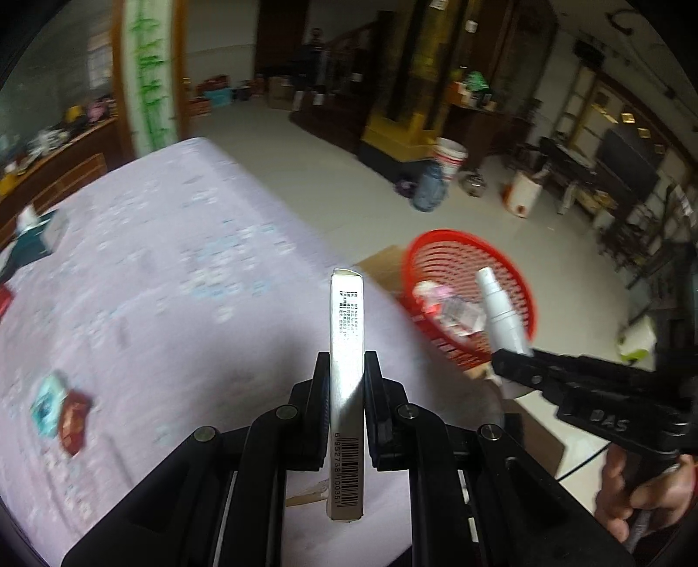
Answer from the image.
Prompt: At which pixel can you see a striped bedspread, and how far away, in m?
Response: striped bedspread not visible

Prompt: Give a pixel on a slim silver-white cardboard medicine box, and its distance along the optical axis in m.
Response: (347, 349), 0.106 meters

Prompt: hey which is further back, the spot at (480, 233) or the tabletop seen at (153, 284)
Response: the spot at (480, 233)

